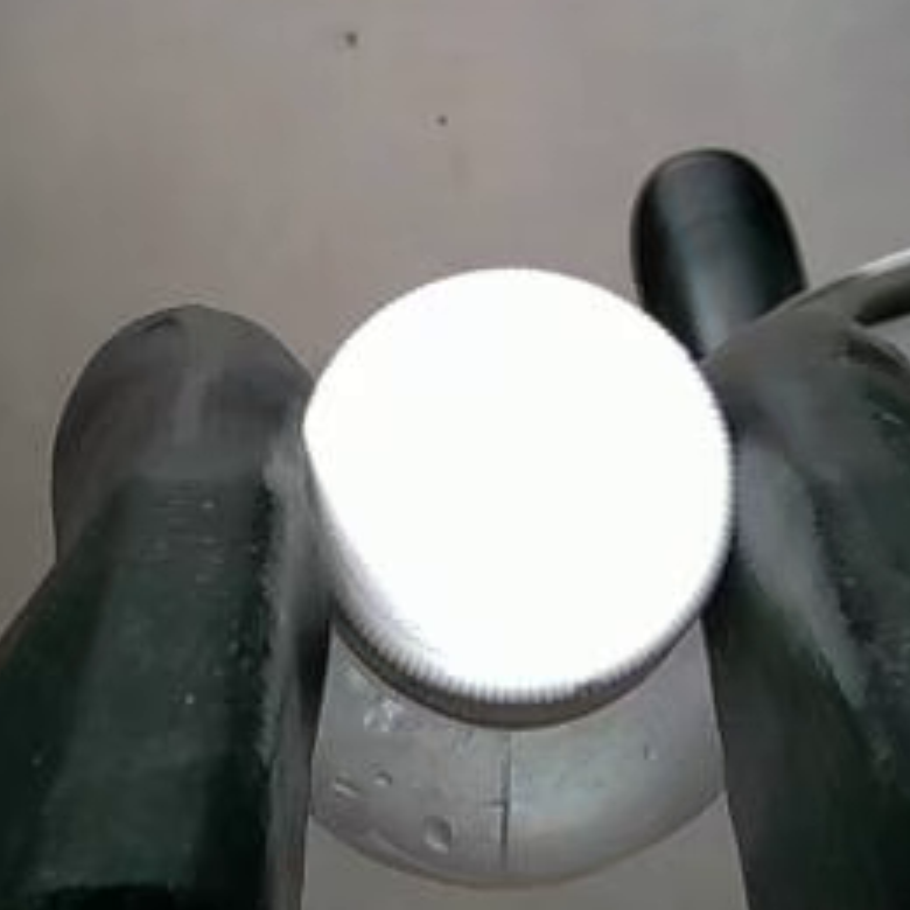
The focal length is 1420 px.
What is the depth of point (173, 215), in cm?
66.9
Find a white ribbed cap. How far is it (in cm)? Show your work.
Pixel: (519, 463)
Endpoints: (482, 275), (569, 711)
Size in the image = √((569 - 482)² + (711 - 275)²) = 445 px
Physical size ≈ 2.9 cm
Distance from the camera = focal length · physical size / size in the image = 1420 · 2.9 / 445 = 9.3 cm
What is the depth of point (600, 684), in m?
0.082
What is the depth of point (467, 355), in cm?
9.2
